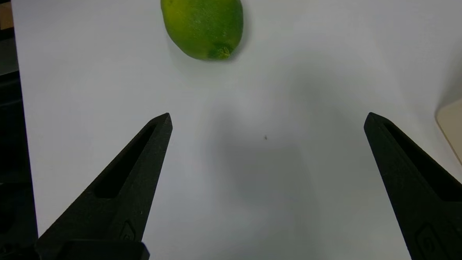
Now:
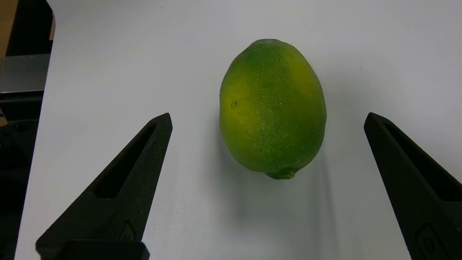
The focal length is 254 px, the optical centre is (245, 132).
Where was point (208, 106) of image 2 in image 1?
[160, 32]
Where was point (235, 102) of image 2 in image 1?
out of view
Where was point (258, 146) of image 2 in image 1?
[193, 25]
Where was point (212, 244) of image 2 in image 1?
[185, 129]
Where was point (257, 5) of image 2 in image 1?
out of view
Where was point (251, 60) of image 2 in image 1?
out of view
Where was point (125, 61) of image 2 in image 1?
[83, 12]
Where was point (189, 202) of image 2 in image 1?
[161, 104]
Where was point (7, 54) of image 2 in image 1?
out of view
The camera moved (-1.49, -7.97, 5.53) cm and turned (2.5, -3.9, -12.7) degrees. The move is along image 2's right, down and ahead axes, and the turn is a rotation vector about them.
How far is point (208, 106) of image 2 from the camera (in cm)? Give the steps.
In image 1: (160, 32)
Lens distortion: small
With the camera's turn undone = (160, 32) rotated by (-2.5, 3.9, 12.7) degrees = (202, 32)
Disparity in y = 32 - 106 = -74 px
Pixels from centre = 32 - 132 = -100 px
Depth = (focal length × move down - pixels from centre × move ahead) / disparity = (254 × (-7.97) - (-100) × 5.53) / (-74) = (-2024.38 - (-553)) / (-74) = -1471.38 / (-74) = 19.9 cm
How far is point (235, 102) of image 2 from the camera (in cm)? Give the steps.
In image 1: out of view, so can't triangulate
Depth by eye ≈ 13.2 cm
